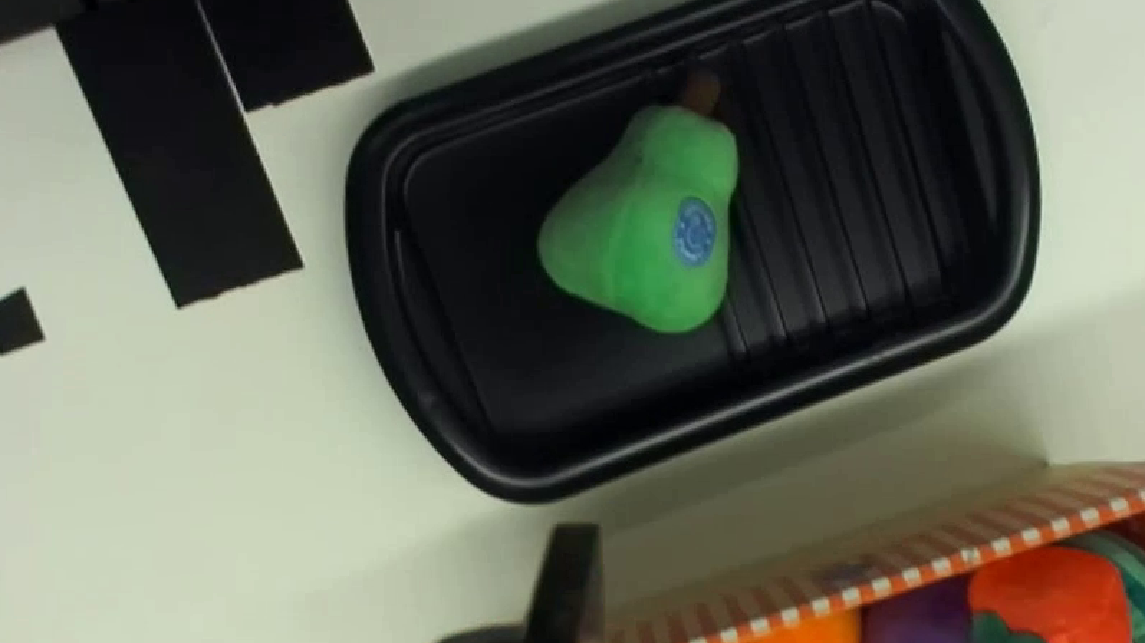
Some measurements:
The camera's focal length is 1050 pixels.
In reality, the black tray is 0.16 metres wide.
The estimate for the length of the black tray is 0.26 metres.
The scene depth at the black tray is 0.41 metres.
